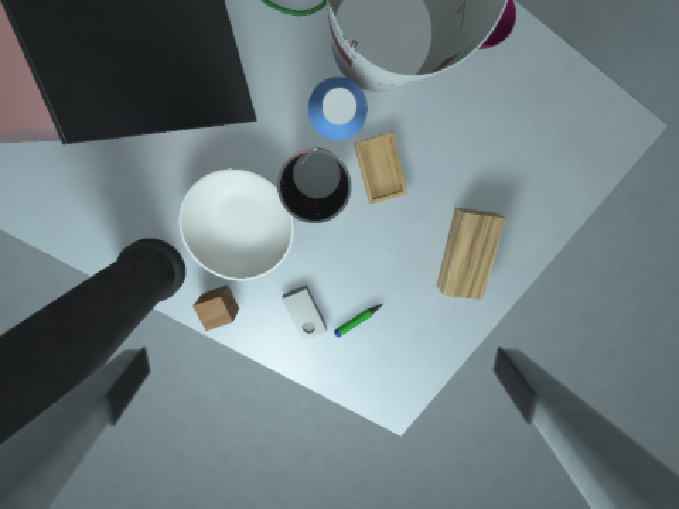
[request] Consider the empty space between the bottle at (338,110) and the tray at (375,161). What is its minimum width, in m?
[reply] 0.013m.
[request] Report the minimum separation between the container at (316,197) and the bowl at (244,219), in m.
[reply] 0.011m.
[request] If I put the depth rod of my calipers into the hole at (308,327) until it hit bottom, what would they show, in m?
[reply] 0.007m.
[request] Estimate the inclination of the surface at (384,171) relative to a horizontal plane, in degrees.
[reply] 0 deg.
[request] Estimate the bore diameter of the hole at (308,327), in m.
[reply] 0.019m.
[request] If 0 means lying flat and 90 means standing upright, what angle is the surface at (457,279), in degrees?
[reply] 0 deg.
